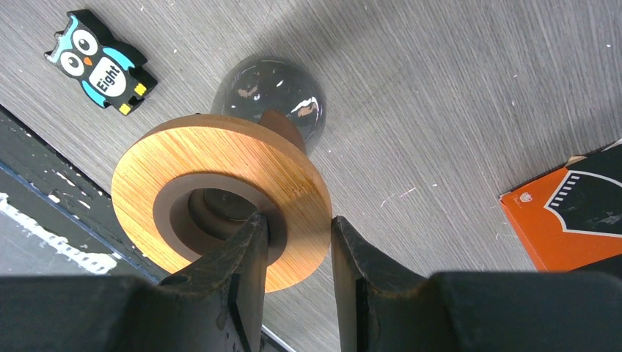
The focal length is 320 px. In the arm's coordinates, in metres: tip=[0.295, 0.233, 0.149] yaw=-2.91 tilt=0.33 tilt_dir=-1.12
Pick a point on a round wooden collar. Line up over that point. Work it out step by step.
Round wooden collar: pixel (204, 150)
Where the gripper would land: (300, 218)
Gap right in the picture ≈ -0.036 m
Gap up in the picture ≈ 0.038 m
Picture right, in the arm's axes = (cos(yaw), sin(yaw)) = (cos(-2.91), sin(-2.91)) = (-0.973, -0.230)
Picture up, in the arm's axes = (-sin(yaw), cos(yaw)) = (0.230, -0.973)
Move = gap right · picture right + gap up · picture up = -0.036 · (-0.973, -0.230) + 0.038 · (0.230, -0.973) = (0.044, -0.029) m
Goal = tip + move = (0.295, 0.233) + (0.044, -0.029) = (0.339, 0.204) m
Length of the move = √(0.044² + (-0.029)²) = 0.053 m
Lined up before the move (within 0.02 m)? 0.053 ≥ 0.02, so no
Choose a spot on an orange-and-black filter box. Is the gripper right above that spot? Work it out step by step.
Orange-and-black filter box: pixel (562, 210)
Where the gripper would land: (300, 218)
Gap right in the picture ≈ 0.197 m
Gap up in the picture ≈ -0.056 m (as if seen from straight overhead; perspective puts the point's pixel above the landing spot)
Picture right, in the arm's axes = (cos(yaw), sin(yaw)) = (cos(-2.91), sin(-2.91)) = (-0.973, -0.230)
Picture up, in the arm's axes = (-sin(yaw), cos(yaw)) = (0.230, -0.973)
Move = gap right · picture right + gap up · picture up = 0.197 · (-0.973, -0.230) + (-0.056) · (0.230, -0.973) = (-0.205, 0.009) m
Goal = tip + move = (0.295, 0.233) + (-0.205, 0.009) = (0.090, 0.242) m
Length of the move = √((-0.205)² + 0.009²) = 0.205 m
Lined up (within 0.02 m)? 0.205 ≥ 0.02, so no
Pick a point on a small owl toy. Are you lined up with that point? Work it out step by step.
Small owl toy: pixel (97, 60)
Where the gripper would land: (300, 218)
Gap right in the picture ≈ -0.164 m
Gap up in the picture ≈ 0.046 m
Picture right, in the arm's axes = (cos(yaw), sin(yaw)) = (cos(-2.91), sin(-2.91)) = (-0.973, -0.230)
Picture up, in the arm's axes = (-sin(yaw), cos(yaw)) = (0.230, -0.973)
Move = gap right · picture right + gap up · picture up = -0.164 · (-0.973, -0.230) + 0.046 · (0.230, -0.973) = (0.170, -0.007) m
Goal = tip + move = (0.295, 0.233) + (0.170, -0.007) = (0.465, 0.226) m
Length of the move = √(0.170² + (-0.007)²) = 0.170 m
Lined up (within 0.02 m)? 0.170 ≥ 0.02, so no
